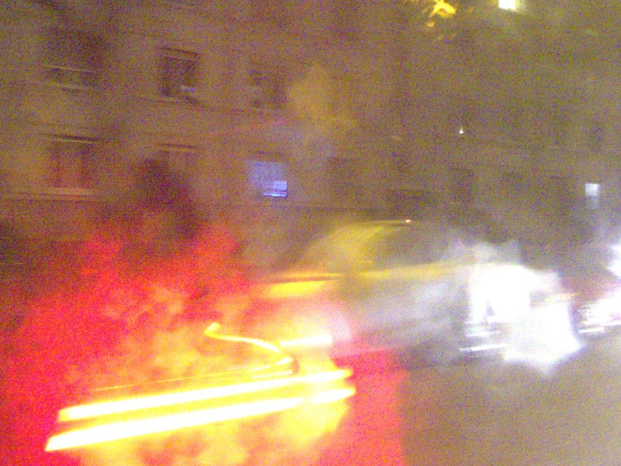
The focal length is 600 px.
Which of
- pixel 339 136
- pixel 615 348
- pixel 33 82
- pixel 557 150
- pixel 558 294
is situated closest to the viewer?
pixel 615 348

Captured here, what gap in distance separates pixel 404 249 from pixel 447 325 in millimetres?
943

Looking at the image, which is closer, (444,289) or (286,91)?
(444,289)

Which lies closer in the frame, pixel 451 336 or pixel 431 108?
pixel 451 336

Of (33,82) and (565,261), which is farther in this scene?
(33,82)

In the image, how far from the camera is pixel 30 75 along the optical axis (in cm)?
1615

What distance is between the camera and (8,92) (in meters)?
15.8

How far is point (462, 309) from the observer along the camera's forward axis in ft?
23.4

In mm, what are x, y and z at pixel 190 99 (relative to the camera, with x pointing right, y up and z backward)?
(-3972, 4213, -19411)

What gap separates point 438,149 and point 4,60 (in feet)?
59.0

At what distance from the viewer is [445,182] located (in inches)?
1078

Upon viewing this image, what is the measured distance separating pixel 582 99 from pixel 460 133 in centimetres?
1023

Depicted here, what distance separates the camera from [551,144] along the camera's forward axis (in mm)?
32232

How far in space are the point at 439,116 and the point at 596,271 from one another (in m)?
18.4

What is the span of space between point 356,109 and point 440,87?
194 inches

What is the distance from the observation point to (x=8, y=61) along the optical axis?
15827 mm

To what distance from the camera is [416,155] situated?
2645cm

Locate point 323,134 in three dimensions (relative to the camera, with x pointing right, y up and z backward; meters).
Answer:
(0.45, 3.60, -22.95)

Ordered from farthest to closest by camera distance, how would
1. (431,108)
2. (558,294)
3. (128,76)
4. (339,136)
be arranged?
(431,108), (339,136), (128,76), (558,294)

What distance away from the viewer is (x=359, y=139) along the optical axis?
951 inches

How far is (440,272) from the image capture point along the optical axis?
6983mm

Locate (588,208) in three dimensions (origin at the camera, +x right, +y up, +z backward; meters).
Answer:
(10.95, 0.99, -25.94)

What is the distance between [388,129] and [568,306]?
17.3 meters
